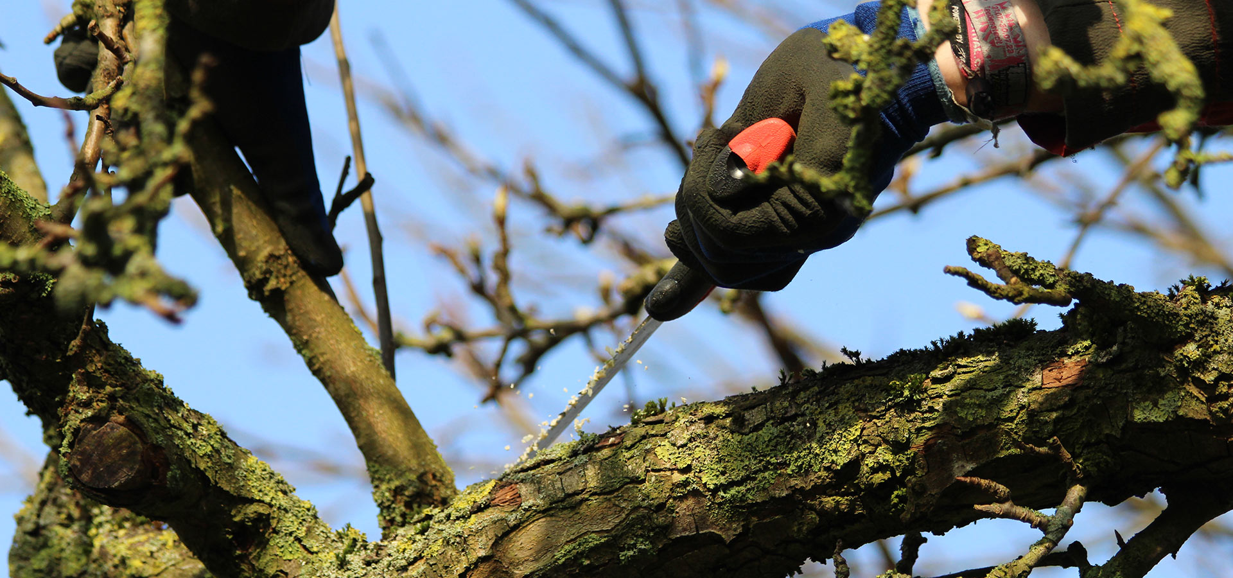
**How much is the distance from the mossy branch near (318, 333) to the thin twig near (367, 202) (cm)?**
Somewhere around 12.5 cm.

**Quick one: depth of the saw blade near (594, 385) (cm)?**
I'd estimate 71.4 cm.

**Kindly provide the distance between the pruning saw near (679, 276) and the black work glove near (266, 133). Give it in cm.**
roughly 23.8 cm

